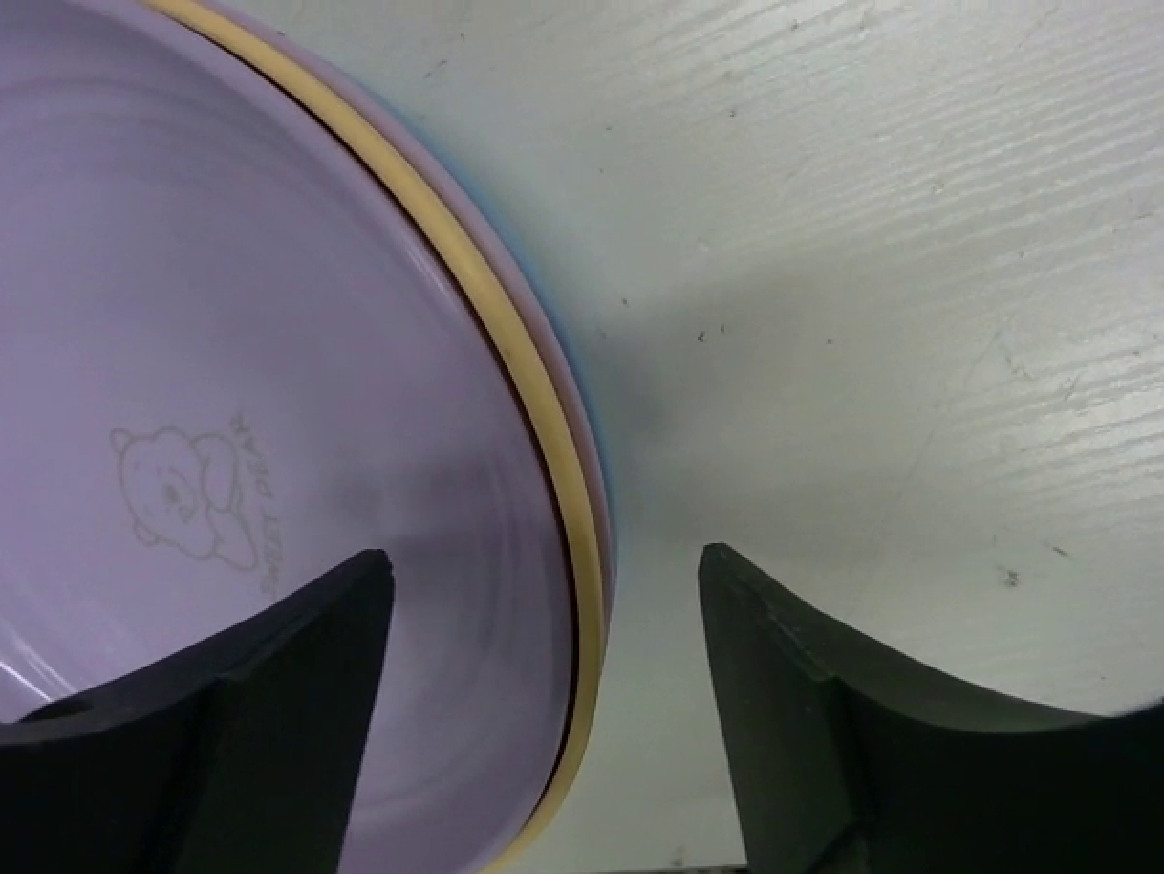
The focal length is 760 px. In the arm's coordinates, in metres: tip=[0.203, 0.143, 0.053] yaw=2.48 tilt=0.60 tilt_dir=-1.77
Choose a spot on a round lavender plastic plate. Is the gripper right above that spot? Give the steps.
Round lavender plastic plate: pixel (230, 383)
Where the gripper would land: (545, 562)
Offset right in the image ≈ -0.071 m
Offset up in the image ≈ 0.031 m
Image right, in the arm's axes = (cos(yaw), sin(yaw)) = (cos(2.48), sin(2.48)) = (-0.789, 0.614)
Image up, in the arm's axes = (-sin(yaw), cos(yaw)) = (-0.614, -0.789)
Move = offset right * image right + offset up * image up = -0.071 * (-0.789, 0.614) + 0.031 * (-0.614, -0.789) = (0.037, -0.068) m
New position = tip + move = (0.203, 0.143) + (0.037, -0.068) = (0.240, 0.075) m
Length of the move = sqrt(0.037^2 + (-0.068)^2) = 0.077 m
Lined up (within 0.02 m)? 0.077 >= 0.02, so no
